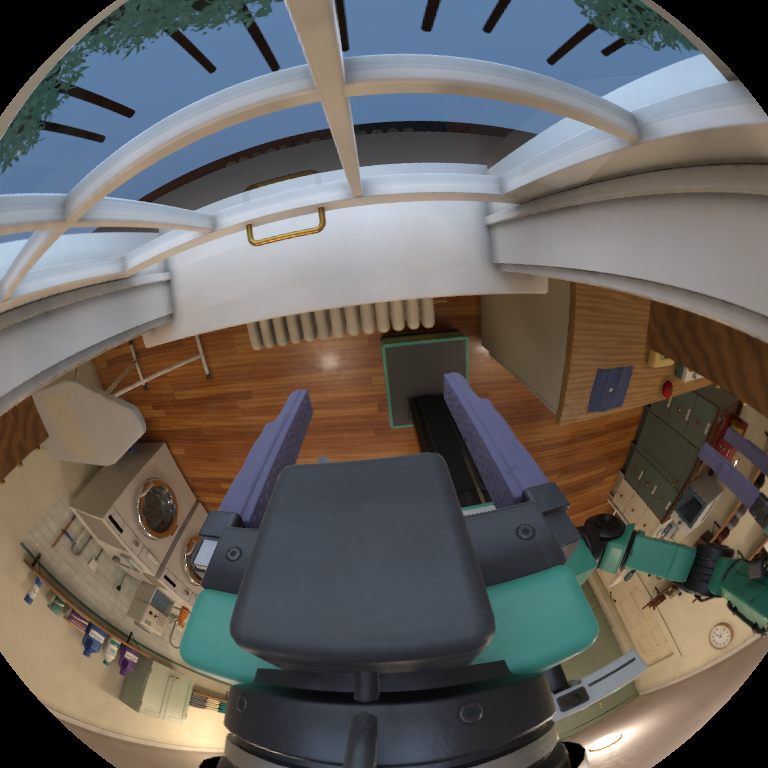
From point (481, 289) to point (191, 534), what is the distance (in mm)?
2543

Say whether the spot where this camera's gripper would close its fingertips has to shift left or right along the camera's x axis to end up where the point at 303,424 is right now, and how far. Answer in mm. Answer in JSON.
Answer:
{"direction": "left", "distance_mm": 39}

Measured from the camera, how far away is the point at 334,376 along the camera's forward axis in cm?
153.0

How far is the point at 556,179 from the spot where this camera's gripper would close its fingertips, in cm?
32.6

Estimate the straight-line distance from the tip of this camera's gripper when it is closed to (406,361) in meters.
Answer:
1.096

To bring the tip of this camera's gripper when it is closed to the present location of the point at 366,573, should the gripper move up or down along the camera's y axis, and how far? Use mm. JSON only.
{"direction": "down", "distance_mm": 17}

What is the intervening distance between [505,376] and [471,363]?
244mm

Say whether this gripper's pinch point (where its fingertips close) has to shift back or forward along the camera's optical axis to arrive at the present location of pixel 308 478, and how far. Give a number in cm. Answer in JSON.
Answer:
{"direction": "back", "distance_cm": 12.3}

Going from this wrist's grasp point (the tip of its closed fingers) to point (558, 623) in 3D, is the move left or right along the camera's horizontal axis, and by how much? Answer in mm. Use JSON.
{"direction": "right", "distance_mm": 35}

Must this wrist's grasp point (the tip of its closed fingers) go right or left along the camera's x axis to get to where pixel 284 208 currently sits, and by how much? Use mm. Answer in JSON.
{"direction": "left", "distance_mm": 139}

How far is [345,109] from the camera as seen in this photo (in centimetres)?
11.1

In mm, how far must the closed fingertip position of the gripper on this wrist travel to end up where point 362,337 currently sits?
1308

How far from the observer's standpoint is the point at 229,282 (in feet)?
1.854

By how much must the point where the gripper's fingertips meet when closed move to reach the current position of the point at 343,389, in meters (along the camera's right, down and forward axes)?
(-0.222, 0.025, 1.395)

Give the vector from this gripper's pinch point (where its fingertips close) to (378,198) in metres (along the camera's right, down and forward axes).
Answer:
(-0.004, -0.278, 0.184)

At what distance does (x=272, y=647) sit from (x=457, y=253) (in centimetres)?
65.3

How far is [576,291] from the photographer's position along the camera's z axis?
617 millimetres

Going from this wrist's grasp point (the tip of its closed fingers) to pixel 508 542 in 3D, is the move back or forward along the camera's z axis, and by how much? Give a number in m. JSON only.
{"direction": "back", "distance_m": 0.119}

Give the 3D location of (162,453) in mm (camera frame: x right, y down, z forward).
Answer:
(-1665, 522, 1620)

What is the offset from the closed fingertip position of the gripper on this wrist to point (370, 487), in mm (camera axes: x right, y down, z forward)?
(2, 10, -126)
